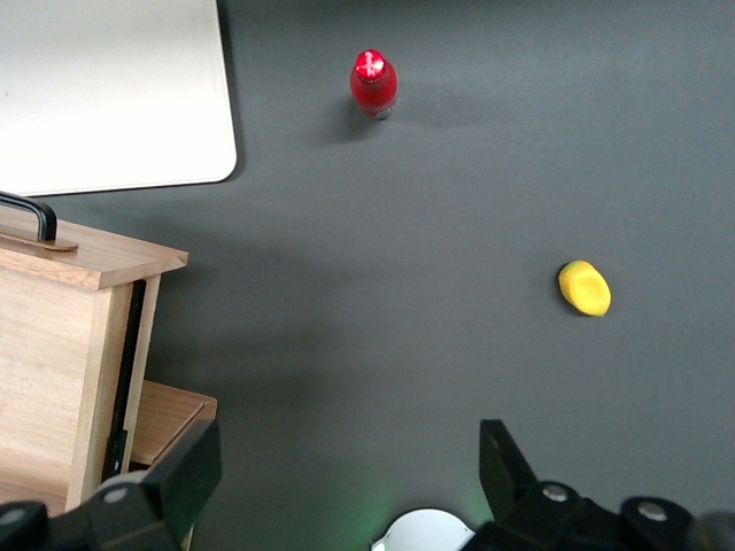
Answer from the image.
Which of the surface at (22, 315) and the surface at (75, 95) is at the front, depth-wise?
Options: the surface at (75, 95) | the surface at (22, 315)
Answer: the surface at (22, 315)
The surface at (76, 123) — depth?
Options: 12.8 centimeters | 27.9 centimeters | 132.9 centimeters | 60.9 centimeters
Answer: 60.9 centimeters
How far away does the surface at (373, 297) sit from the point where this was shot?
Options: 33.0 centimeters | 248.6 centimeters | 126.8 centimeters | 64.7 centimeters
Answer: 64.7 centimeters
